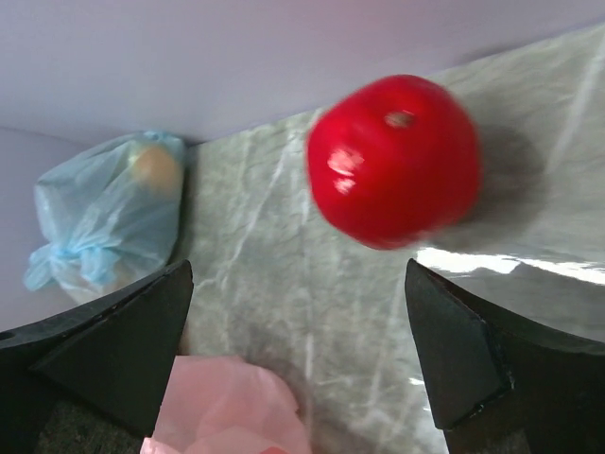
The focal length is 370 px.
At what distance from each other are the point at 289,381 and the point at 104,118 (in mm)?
352

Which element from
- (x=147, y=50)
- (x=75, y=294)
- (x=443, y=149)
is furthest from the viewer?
(x=75, y=294)

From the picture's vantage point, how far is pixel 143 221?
0.417 meters

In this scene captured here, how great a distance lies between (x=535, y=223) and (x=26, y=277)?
659 mm

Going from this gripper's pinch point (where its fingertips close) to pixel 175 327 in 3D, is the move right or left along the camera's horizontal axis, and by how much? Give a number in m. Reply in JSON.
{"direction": "left", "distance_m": 0.043}

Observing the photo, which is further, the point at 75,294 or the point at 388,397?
the point at 75,294

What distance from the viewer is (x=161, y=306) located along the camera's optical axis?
12.0 centimetres

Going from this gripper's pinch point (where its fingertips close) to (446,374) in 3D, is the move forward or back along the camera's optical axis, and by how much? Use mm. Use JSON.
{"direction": "back", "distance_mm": 45}

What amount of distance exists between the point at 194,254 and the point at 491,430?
1.317 ft

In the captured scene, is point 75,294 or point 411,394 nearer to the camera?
point 411,394

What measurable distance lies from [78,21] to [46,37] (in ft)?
0.146

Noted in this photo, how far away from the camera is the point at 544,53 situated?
0.159m

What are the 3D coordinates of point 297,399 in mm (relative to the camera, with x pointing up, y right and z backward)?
(-127, -9, -270)

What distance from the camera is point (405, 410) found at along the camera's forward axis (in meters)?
0.199

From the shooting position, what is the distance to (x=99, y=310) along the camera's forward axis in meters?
0.094

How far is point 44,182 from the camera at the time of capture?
1.276 ft

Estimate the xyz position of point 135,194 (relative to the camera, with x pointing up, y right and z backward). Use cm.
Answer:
(3.4, -19.4, -41.3)

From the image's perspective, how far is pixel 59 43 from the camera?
235 millimetres

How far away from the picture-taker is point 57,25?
21.2 centimetres

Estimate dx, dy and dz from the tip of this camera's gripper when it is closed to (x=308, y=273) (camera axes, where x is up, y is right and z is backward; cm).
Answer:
(-1.7, 0.4, -12.3)

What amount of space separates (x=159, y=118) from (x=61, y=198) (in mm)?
139

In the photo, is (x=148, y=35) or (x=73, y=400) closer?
(x=73, y=400)

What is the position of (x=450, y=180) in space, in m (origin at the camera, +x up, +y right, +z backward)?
(0.017, 0.052, -0.137)

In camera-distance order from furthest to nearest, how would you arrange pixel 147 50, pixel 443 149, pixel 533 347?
pixel 147 50
pixel 443 149
pixel 533 347

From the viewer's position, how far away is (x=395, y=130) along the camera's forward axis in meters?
0.134

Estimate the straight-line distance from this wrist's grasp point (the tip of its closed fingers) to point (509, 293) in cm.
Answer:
9.5

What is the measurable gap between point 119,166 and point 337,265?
0.301m
